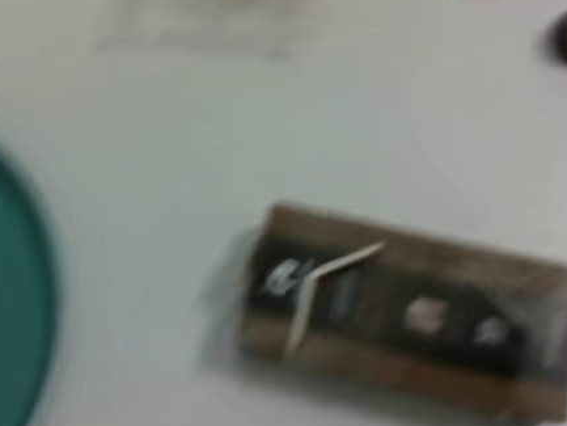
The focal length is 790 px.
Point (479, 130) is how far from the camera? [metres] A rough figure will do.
Point (479, 130) sits about 0.43m away.
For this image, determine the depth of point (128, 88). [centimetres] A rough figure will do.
The depth is 45cm.
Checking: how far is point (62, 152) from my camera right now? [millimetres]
The camera is 433mm from point (62, 152).
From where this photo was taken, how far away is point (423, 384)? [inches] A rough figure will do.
14in.
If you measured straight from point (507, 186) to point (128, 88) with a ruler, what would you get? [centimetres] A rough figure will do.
I'd say 21cm.
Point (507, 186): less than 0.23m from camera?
nope
